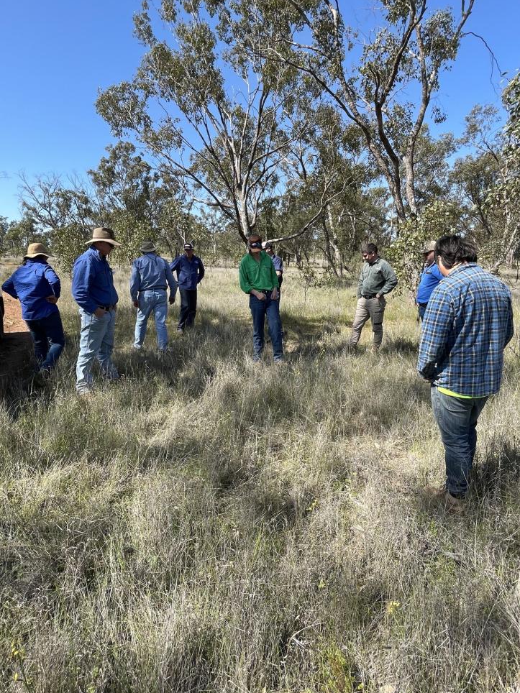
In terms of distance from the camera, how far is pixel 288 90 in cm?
1004

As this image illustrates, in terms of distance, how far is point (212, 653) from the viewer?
157 centimetres

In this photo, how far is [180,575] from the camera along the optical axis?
6.27ft

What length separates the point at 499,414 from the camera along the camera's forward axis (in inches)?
138

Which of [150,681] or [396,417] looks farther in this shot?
[396,417]

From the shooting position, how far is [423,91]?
8.07 meters

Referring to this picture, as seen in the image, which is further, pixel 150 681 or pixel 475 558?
pixel 475 558

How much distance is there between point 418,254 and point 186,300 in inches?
174

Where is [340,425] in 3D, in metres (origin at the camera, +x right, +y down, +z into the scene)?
(0.80, 0.77, 3.59)

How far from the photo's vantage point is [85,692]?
1.42 metres

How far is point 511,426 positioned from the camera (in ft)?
10.8

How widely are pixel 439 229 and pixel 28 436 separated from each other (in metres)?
6.32

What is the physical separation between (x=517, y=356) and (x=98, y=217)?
3217cm

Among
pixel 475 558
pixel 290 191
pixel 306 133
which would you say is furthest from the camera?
pixel 290 191

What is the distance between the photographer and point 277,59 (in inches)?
317

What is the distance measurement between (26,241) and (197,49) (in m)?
49.6

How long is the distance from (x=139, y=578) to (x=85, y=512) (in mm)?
611

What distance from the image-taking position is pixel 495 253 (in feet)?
36.8

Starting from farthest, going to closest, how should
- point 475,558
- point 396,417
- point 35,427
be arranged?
point 396,417 → point 35,427 → point 475,558

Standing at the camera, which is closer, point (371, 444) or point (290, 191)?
point (371, 444)

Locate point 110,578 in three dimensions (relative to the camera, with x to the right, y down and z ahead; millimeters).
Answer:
(-767, 1188, 1907)

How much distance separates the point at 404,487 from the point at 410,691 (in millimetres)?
1390

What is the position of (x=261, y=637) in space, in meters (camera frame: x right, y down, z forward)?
(0.01, 1.23, 1.58)
